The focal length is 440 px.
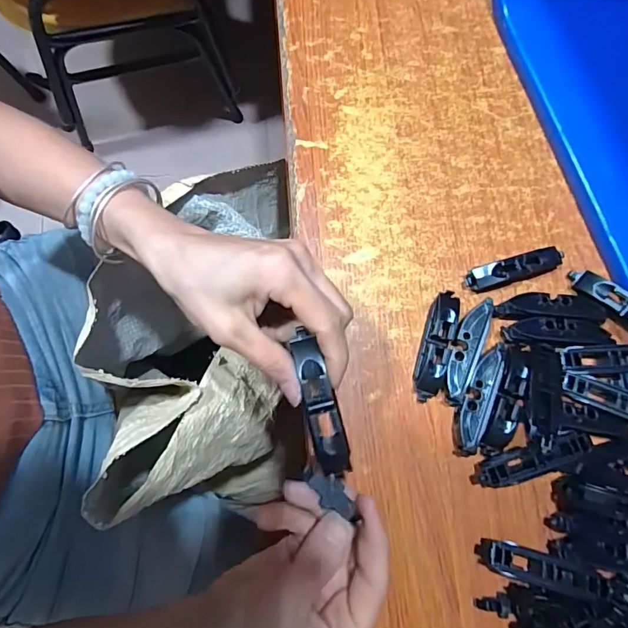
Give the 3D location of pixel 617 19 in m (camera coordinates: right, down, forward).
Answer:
(0.274, -0.269, 0.400)

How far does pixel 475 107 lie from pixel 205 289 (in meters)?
0.30

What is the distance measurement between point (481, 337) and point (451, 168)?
0.14m

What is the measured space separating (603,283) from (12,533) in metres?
0.50

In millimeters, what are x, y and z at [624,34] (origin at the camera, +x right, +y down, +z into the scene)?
(283, -259, 407)

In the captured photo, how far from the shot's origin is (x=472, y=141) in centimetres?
37.4

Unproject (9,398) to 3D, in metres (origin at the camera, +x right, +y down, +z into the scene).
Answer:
(-0.227, 0.061, 0.319)

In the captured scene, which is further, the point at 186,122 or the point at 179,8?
the point at 186,122

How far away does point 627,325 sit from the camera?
350 mm

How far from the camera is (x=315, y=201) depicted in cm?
34.9

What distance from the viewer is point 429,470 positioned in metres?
0.33

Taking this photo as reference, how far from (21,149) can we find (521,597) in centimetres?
44.0

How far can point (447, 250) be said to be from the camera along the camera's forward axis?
356 mm

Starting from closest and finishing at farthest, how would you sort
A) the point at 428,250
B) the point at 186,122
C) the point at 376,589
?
the point at 376,589, the point at 428,250, the point at 186,122

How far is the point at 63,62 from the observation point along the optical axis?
0.69m

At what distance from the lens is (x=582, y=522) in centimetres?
31.6

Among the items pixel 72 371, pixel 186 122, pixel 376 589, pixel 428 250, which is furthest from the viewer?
pixel 186 122

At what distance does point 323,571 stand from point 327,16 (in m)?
0.42

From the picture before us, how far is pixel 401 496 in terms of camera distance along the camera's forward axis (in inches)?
12.68

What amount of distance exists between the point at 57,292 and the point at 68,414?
116 mm

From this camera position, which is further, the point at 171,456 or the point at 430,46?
the point at 430,46

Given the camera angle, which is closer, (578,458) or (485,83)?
(578,458)

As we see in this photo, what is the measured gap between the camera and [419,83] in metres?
0.38
